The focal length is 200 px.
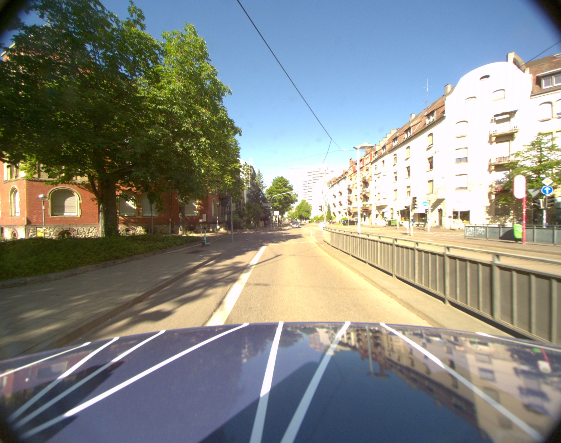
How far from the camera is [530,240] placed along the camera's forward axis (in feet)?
31.7

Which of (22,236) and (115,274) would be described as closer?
(115,274)

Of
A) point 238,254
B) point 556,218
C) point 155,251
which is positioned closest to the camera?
point 155,251

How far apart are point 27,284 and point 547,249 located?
59.8ft

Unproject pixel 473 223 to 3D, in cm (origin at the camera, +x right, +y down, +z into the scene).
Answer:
(2447, 1, 2511)

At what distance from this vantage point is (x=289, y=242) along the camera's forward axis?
1473 cm

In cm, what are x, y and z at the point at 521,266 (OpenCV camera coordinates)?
(783, 140, 643)

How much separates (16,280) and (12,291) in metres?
0.31

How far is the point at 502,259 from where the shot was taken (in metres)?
7.52

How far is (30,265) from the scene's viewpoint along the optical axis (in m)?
5.14

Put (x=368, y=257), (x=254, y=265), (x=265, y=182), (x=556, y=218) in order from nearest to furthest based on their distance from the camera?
(x=368, y=257), (x=254, y=265), (x=556, y=218), (x=265, y=182)

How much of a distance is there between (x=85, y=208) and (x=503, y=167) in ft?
151

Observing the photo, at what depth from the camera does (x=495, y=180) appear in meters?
24.1

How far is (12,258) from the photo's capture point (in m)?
5.14

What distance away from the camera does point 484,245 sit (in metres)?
10.3

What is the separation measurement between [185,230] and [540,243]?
26165 millimetres

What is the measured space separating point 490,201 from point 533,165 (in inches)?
200

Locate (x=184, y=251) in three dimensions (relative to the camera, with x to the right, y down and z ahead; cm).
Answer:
(-542, 153, 1094)

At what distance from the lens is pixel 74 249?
20.9ft

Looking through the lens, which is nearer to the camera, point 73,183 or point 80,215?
point 73,183

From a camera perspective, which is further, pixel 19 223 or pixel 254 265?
pixel 19 223

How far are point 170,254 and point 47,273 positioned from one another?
4762 mm

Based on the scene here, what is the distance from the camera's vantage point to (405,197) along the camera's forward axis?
1386 inches
